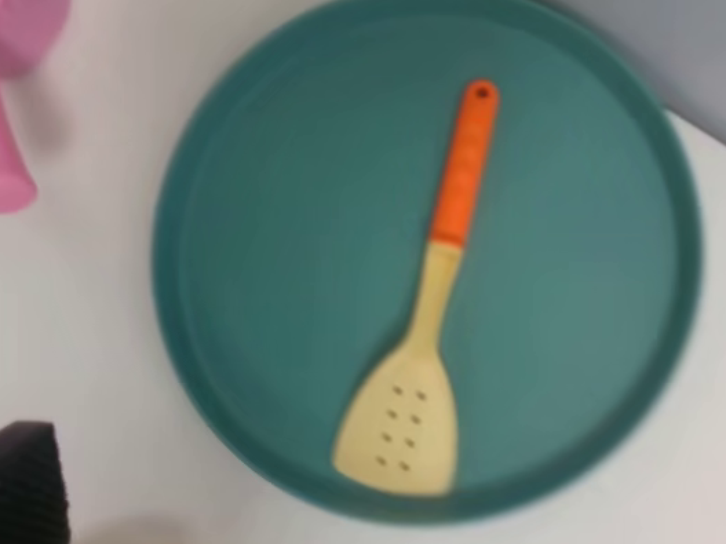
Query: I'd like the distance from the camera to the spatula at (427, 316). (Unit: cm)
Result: 34.1cm
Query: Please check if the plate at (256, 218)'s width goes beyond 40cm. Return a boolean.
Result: false
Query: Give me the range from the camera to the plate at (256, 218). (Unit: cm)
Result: 35.6cm
